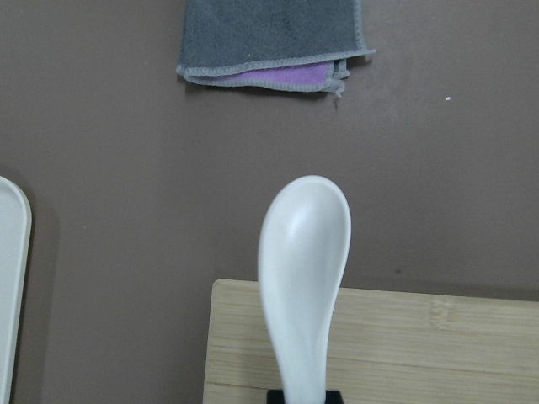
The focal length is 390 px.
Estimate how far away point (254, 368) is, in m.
0.266
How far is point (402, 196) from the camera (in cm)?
28.3
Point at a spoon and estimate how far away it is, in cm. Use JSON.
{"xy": [304, 246], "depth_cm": 15.1}
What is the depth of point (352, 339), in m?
0.260
